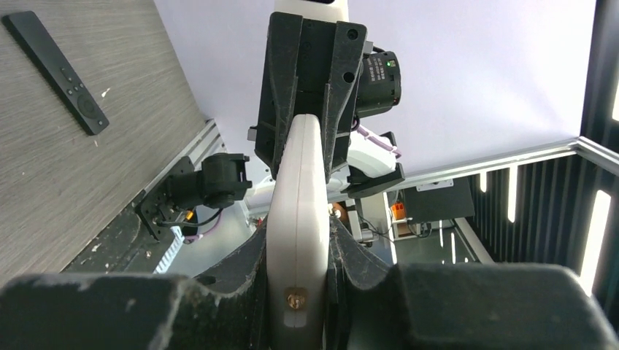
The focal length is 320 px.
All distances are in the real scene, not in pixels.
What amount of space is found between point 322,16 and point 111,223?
15.27 inches

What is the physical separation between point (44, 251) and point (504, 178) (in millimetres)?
4363

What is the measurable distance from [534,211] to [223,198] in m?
3.78

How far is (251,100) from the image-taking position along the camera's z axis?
31.52 inches

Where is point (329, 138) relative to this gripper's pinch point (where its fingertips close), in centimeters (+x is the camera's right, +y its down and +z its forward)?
(1.5, -4.0, 3.3)

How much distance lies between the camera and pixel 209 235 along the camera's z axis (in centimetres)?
68.1

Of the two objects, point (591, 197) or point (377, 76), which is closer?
point (377, 76)

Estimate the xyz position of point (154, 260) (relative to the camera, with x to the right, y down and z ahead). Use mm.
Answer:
(-243, 133, 491)

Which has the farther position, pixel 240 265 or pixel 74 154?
pixel 74 154

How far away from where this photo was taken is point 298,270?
79 millimetres

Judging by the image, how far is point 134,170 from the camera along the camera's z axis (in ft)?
1.63

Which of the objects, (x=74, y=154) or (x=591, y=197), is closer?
(x=74, y=154)

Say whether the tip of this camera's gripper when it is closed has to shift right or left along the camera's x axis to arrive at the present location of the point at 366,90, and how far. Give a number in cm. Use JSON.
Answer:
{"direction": "right", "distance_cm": 5.9}

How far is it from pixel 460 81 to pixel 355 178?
0.42 m

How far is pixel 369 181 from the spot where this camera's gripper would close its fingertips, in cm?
44.0

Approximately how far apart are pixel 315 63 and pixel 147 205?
39.8 cm

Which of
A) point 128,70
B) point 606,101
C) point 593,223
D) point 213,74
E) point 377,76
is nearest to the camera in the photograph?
point 377,76

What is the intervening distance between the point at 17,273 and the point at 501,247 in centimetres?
490.5

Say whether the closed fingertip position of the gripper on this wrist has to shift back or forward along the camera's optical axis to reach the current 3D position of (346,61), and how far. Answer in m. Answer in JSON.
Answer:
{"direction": "forward", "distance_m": 0.062}

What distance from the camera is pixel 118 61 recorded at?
0.51 m

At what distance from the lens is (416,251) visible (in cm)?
508.8

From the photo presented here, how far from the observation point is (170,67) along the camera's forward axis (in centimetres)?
67.3

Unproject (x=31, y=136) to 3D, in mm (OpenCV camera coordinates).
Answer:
(-307, -43, 344)

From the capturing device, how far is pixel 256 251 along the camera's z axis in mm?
91

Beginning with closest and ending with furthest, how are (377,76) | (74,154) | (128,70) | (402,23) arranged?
(377,76) < (74,154) < (128,70) < (402,23)

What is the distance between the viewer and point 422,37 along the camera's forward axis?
72.3 cm

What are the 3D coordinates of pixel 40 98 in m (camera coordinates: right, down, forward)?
(-0.314, -0.091, 0.364)
